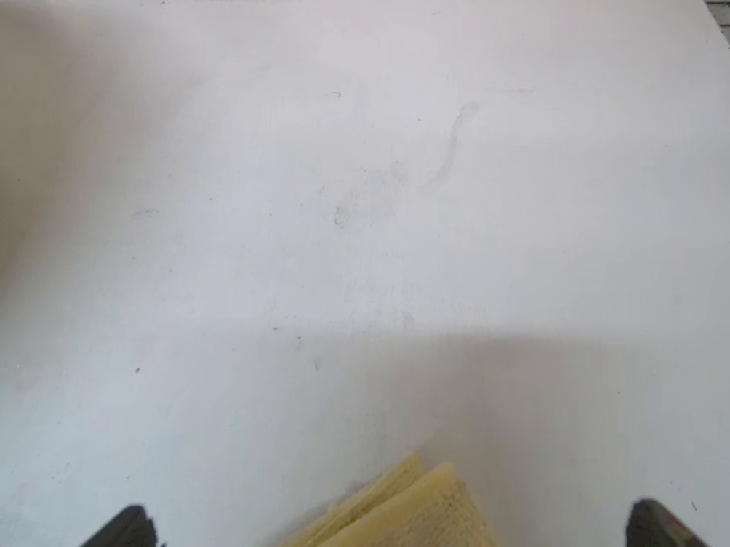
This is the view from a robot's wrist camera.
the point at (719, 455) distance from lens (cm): 20
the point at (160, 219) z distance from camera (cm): 26
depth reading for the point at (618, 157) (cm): 28
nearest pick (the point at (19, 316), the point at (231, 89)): point at (19, 316)
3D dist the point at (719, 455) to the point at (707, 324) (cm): 6
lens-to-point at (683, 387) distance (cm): 21
